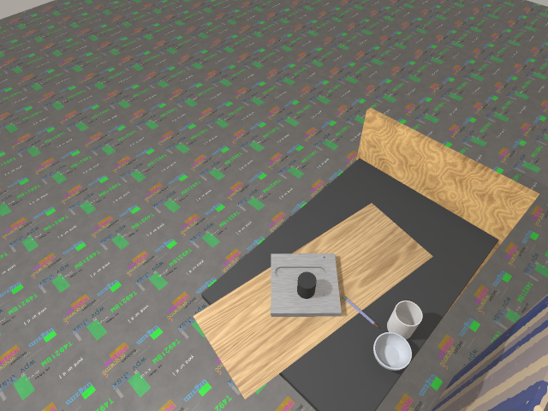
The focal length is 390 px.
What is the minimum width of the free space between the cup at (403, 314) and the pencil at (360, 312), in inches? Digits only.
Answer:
0.8
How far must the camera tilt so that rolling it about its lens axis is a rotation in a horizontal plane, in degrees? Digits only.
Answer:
39
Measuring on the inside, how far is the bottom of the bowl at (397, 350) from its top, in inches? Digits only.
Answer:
1.3
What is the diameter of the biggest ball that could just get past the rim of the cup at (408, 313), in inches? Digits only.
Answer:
2.3
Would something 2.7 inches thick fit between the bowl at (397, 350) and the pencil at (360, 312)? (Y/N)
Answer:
N
